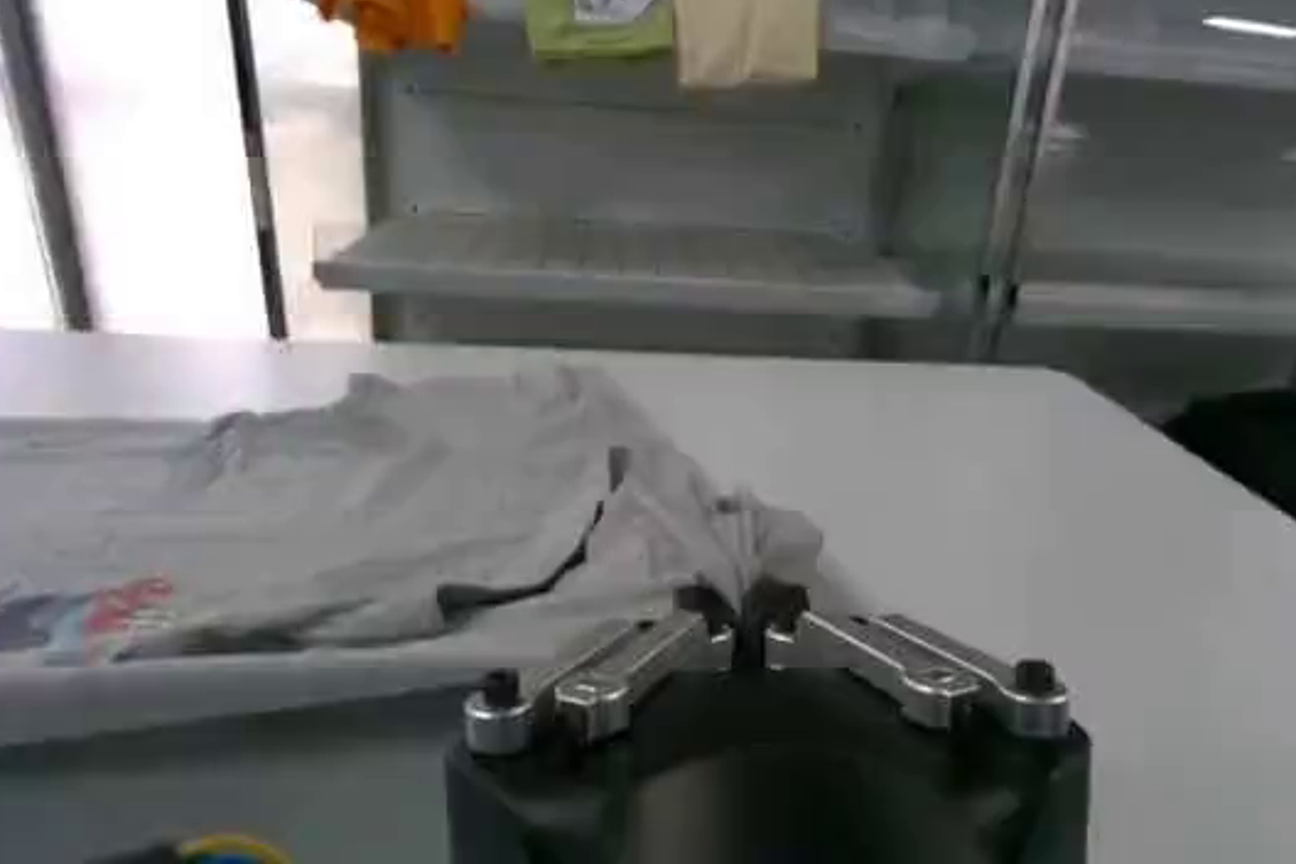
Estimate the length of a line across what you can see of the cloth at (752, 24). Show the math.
Real span: about 18.9 cm
Opposite edges: (676, 24), (818, 24)
Apparent span = 818 - 676 = 142 px
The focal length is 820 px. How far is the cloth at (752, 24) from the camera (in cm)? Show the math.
Distance = focal length * real span / apparent span = 820 * 18.9 / 142 = 109.1 cm
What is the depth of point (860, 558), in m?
0.39
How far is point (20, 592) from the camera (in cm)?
31.2
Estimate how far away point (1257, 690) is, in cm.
31.9
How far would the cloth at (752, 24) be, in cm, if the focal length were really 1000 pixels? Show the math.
Distance = focal length * real span / apparent span = 1000 * 18.9 / 142 = 133.1 cm
